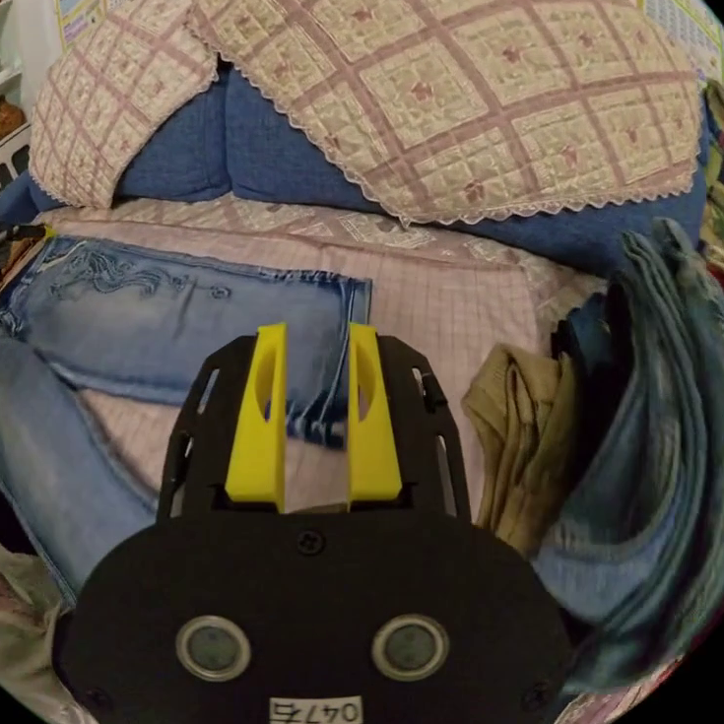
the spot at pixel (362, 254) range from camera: 13.5 inches
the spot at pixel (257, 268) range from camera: 12.7 inches
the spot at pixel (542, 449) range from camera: 8.1 inches
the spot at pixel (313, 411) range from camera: 9.4 inches
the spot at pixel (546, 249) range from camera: 13.1 inches
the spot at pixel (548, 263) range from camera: 14.5 inches
